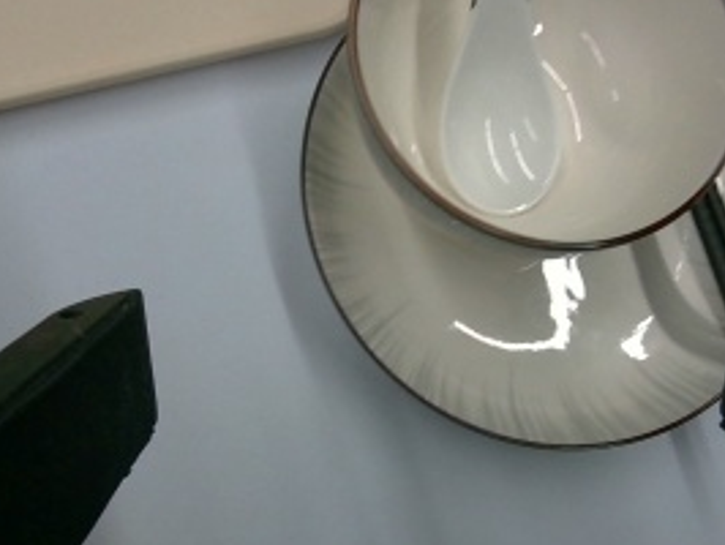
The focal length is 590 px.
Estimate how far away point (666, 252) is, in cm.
22.8
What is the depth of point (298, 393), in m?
0.213
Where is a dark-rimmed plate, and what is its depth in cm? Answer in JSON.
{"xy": [451, 358], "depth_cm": 20.8}
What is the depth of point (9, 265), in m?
0.205
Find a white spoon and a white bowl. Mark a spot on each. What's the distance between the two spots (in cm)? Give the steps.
White spoon: pixel (502, 113), depth ≈ 20.1 cm
White bowl: pixel (571, 153), depth ≈ 21.2 cm
Gap across the image ≈ 2.9 cm
Depth gap = 21.2 − 20.1 = 1.1 cm
Distance = √(gap across the image² + depth gap²) = √(2.9² + 1.1²) = 3.1 cm
